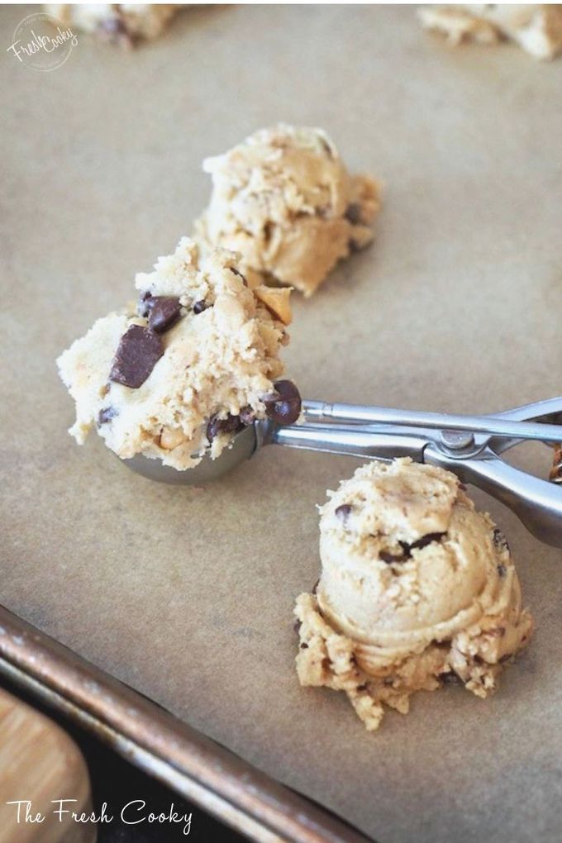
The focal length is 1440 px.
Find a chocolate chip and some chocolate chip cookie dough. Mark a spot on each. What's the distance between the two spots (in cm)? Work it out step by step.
Chocolate chip: at (135, 356), depth ≈ 31.8 cm
Chocolate chip cookie dough: at (408, 592), depth ≈ 29.5 cm
Difference in the image plane ≈ 7.6 cm
Depth difference = 31.8 - 29.5 = 2.3 cm
Straight-line distance = sqrt(difference in the image plane^2 + depth difference^2) = sqrt(7.6^2 + 2.3^2) = 7.9 cm
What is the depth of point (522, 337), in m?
0.371
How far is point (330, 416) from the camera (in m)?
0.328
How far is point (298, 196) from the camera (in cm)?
37.3
